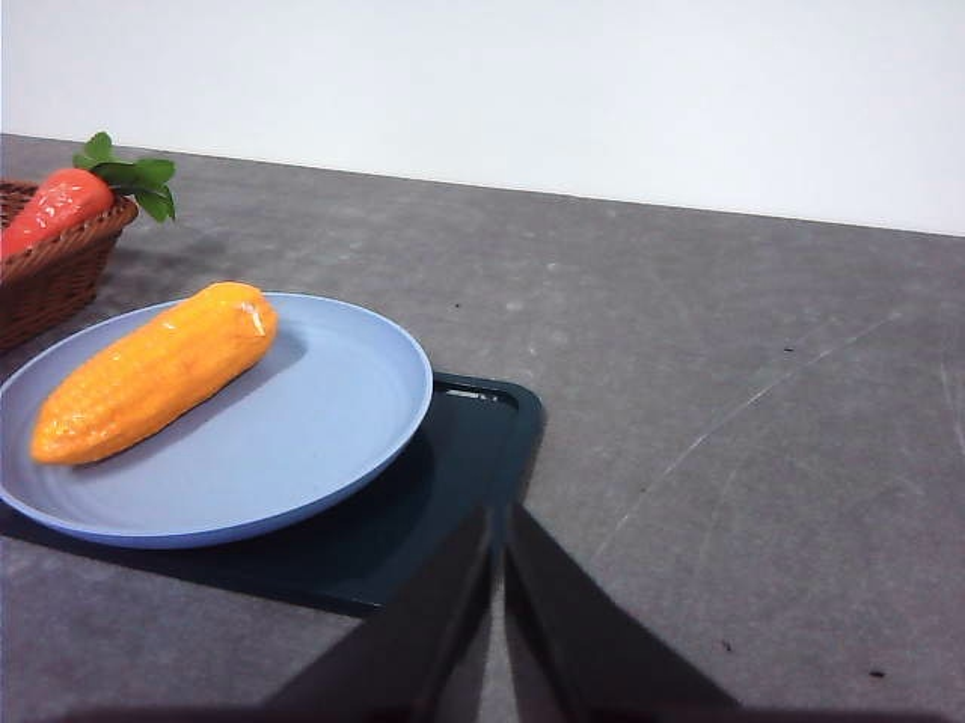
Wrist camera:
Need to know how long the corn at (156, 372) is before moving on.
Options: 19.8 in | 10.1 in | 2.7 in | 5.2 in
5.2 in

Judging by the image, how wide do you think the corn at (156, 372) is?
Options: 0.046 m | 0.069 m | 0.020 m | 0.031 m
0.046 m

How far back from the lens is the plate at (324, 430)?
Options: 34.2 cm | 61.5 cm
34.2 cm

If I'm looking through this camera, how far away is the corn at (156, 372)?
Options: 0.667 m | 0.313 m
0.313 m

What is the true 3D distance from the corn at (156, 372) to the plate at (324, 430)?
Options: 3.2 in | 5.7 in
3.2 in

